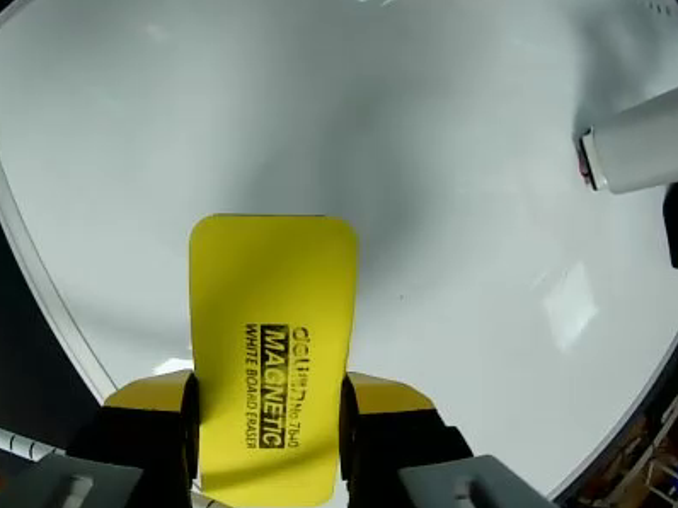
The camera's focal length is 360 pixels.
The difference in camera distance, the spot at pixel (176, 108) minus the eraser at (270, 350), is 2.6 inches.
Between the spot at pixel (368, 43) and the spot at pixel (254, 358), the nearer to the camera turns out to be the spot at pixel (254, 358).
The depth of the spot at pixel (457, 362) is 7.8 inches.
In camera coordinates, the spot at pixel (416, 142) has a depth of 7.3 inches.
